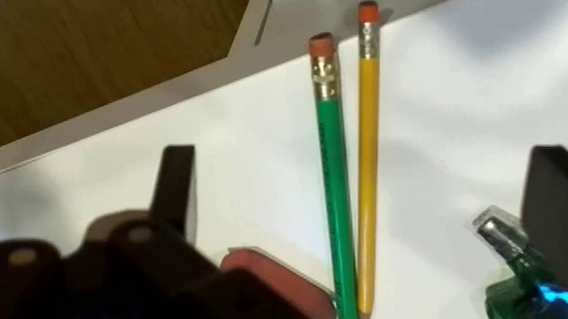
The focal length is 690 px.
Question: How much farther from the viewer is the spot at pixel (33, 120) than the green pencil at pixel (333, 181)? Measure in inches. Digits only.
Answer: 35.8

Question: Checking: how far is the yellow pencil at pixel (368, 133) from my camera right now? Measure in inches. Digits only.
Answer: 10.8

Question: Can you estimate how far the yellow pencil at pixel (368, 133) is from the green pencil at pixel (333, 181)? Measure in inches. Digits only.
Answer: 1.0

